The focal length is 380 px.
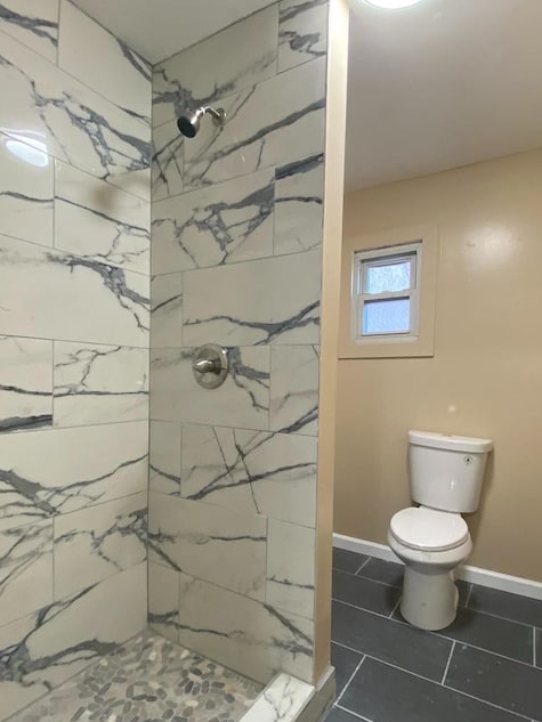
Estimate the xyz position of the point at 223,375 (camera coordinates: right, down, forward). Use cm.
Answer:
(-17, 6, 136)

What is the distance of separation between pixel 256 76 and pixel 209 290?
714mm

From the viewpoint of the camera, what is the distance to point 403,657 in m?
1.41

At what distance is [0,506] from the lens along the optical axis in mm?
1145

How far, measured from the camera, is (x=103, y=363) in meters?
1.43

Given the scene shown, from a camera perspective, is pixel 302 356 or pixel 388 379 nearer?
pixel 302 356

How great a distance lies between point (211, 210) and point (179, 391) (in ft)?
2.23

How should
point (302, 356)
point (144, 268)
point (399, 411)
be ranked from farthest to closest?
point (399, 411) → point (144, 268) → point (302, 356)

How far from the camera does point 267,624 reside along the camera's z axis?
1.22m

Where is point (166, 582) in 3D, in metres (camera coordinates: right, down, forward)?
(-0.42, 0.91, 1.48)

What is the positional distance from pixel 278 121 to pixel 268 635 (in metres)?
1.71

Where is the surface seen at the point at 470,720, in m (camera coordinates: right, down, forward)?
(0.67, 1.20, 1.12)

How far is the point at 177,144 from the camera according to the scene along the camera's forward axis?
155cm

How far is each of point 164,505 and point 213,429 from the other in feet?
1.36

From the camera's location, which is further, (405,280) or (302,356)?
(405,280)

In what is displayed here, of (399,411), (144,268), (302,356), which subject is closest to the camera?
(302,356)

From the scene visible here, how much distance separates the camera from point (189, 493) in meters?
1.44

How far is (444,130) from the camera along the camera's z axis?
1.83m

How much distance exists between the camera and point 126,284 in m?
1.52

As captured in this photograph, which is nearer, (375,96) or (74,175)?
(74,175)

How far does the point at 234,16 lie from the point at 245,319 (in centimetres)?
101

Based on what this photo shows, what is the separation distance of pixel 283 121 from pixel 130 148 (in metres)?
0.63

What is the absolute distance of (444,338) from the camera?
2.08 metres
